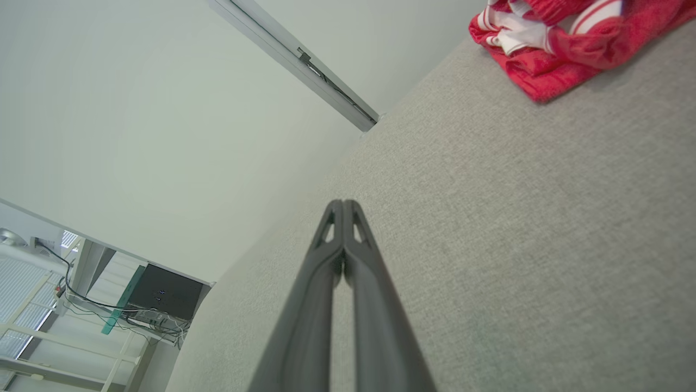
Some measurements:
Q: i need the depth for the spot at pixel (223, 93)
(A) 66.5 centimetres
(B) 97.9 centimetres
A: A
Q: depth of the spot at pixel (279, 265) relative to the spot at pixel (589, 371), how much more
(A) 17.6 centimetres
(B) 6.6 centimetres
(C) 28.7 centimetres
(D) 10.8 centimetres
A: C
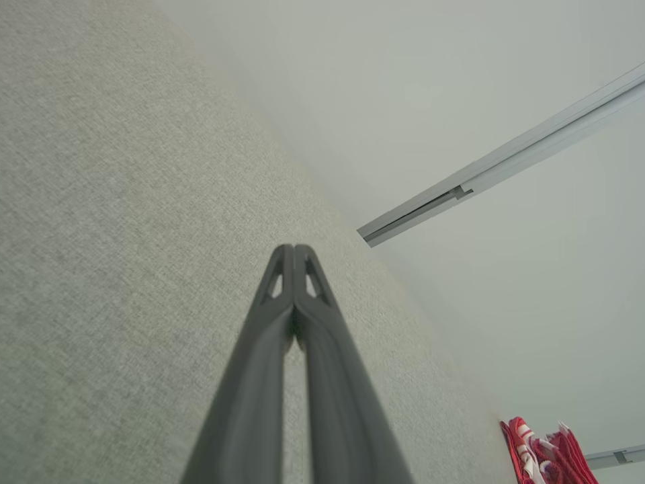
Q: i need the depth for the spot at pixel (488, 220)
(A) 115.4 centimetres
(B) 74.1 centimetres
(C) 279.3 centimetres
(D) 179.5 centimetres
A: B
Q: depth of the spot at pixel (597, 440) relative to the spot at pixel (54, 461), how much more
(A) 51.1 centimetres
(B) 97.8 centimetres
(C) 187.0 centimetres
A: B
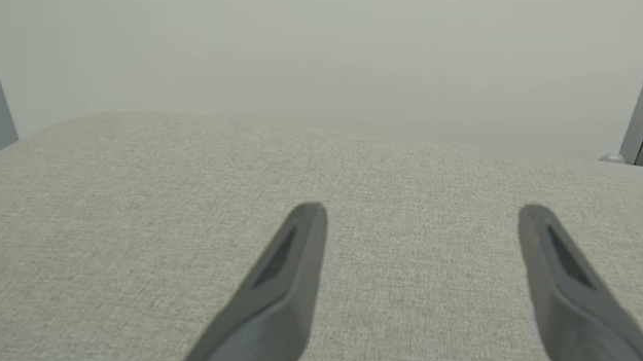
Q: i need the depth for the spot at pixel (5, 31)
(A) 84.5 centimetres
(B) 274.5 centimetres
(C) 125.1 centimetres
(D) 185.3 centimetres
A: A
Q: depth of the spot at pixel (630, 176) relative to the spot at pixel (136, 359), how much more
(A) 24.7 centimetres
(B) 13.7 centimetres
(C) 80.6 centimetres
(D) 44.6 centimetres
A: B
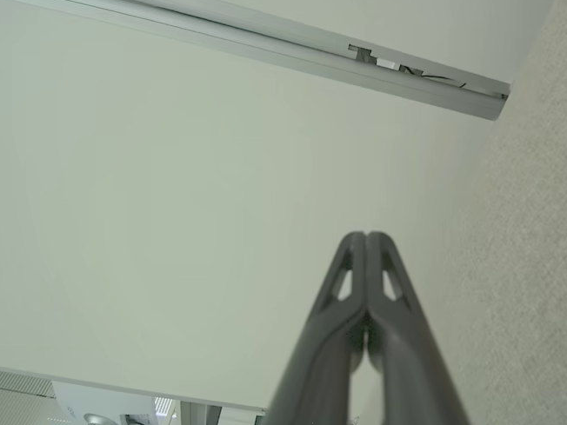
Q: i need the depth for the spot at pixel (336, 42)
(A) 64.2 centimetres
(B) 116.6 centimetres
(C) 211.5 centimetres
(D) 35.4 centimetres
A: A
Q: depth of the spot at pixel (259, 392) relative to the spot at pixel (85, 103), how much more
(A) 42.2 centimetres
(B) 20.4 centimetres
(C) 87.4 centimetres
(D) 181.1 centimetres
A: A
